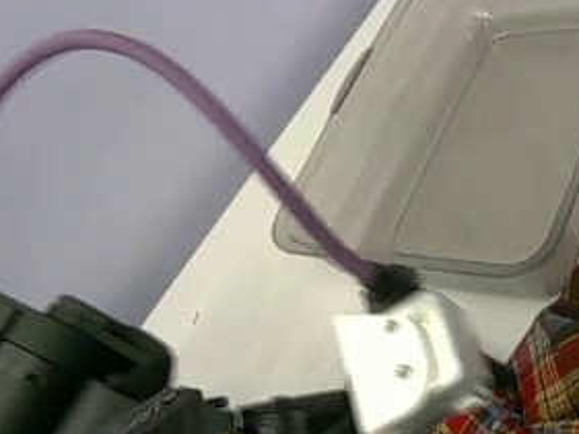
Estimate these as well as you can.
Pixel (x=545, y=175) to pixel (x=542, y=375), how far?
Options: 253mm | 180mm
-> 253mm
pixel (x=509, y=223) further than 400mm from cam
Options: Yes | No
-> Yes
How much distance separates the camera from pixel (x=545, y=175)?
Options: 2965mm | 1476mm | 735mm
-> 735mm
